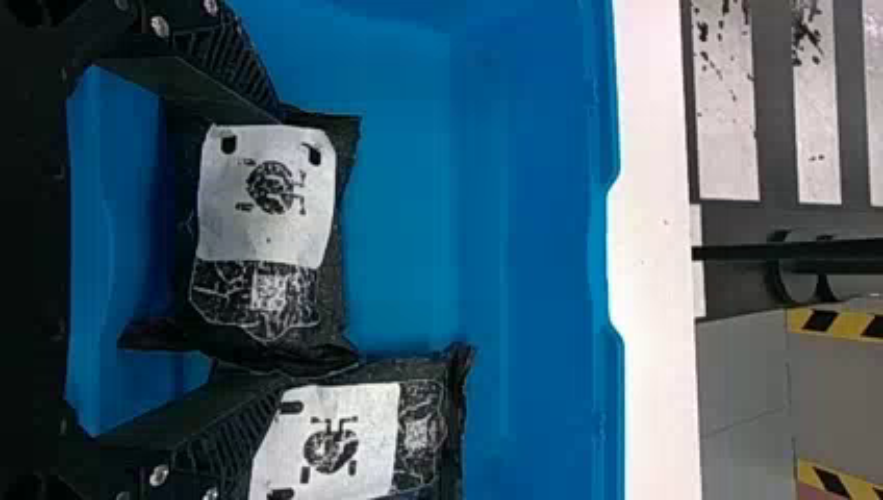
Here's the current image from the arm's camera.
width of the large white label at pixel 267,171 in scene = 2.1 in
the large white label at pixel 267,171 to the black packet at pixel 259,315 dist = 2.3 in
